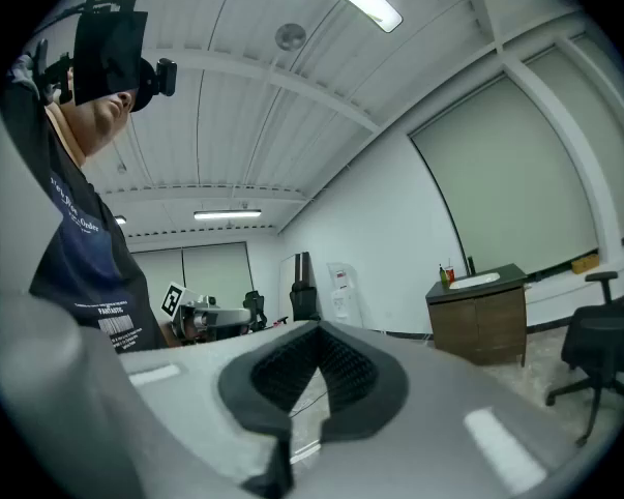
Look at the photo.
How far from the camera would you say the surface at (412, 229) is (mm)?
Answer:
1657 millimetres
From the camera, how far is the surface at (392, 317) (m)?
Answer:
1.957 metres
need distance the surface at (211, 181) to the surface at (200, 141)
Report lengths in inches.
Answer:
31.0 inches
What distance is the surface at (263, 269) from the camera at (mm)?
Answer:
4274 millimetres
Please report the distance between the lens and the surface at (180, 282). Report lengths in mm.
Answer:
3176 millimetres
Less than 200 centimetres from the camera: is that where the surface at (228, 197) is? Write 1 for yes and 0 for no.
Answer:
0
